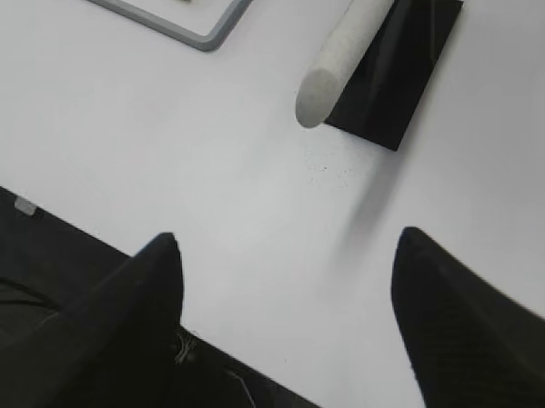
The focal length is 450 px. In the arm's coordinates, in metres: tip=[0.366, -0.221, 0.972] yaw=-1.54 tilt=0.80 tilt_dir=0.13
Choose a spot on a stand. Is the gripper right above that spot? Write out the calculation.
Stand: at (404, 73)
Going straight down, the gripper lands at: (314, 315)
Gap right in the image ≈ 0.080 m
Gap up in the image ≈ 0.185 m
Image right, in the arm's axes = (cos(yaw), sin(yaw)) = (cos(-1.54), sin(-1.54)) = (0.031, -1.000)
Image up, in the arm's axes = (-sin(yaw), cos(yaw)) = (1.000, 0.031)
Move = gap right × image right + gap up × image up = 0.080 × (0.031, -1.000) + 0.185 × (1.000, 0.031) = (0.187, -0.074) m
New position = tip + move = (0.366, -0.221) + (0.187, -0.074) = (0.553, -0.295) m
Distance to move = √(0.187² + (-0.074)²) = 0.201 m
Lined up (within 0.02 m)? 0.201 ≥ 0.02, so no
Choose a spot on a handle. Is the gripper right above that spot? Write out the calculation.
Handle: at (350, 49)
Going straight down, the gripper lands at: (314, 315)
Gap right in the image ≈ 0.026 m
Gap up in the image ≈ 0.110 m
Image right, in the arm's axes = (cos(yaw), sin(yaw)) = (cos(-1.54), sin(-1.54)) = (0.031, -1.000)
Image up, in the arm's axes = (-sin(yaw), cos(yaw)) = (1.000, 0.031)
Move = gap right × image right + gap up × image up = 0.026 × (0.031, -1.000) + 0.110 × (1.000, 0.031) = (0.111, -0.023) m
New position = tip + move = (0.366, -0.221) + (0.111, -0.023) = (0.477, -0.244) m
Distance to move = √(0.111² + (-0.023)²) = 0.113 m
Lined up (within 0.02 m)? 0.113 ≥ 0.02, so no
